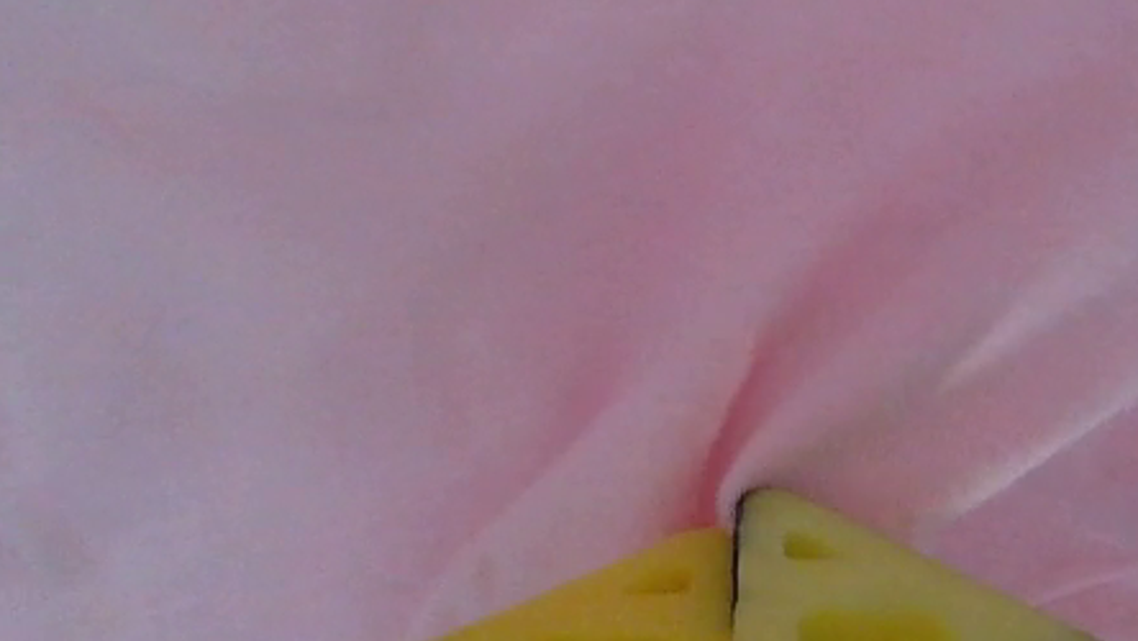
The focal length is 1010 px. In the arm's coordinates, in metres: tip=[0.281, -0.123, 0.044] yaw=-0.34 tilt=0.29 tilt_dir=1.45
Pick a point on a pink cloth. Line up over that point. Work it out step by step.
Pink cloth: at (567, 52)
Going straight down, the gripper lands at: (749, 460)
Gap right in the picture ≈ -0.022 m
Gap up in the picture ≈ 0.045 m
Picture right, in the arm's axes = (cos(yaw), sin(yaw)) = (cos(-0.34), sin(-0.34)) = (0.943, -0.333)
Picture up, in the arm's axes = (-sin(yaw), cos(yaw)) = (0.333, 0.943)
Move = gap right * picture right + gap up * picture up = -0.022 * (0.943, -0.333) + 0.045 * (0.333, 0.943) = (-0.006, 0.050) m
New position = tip + move = (0.281, -0.123) + (-0.006, 0.050) = (0.275, -0.073) m
Distance to move = sqrt((-0.006)^2 + 0.050^2) = 0.050 m
Lined up to begin with (within 0.02 m)? 0.050 >= 0.02, so no
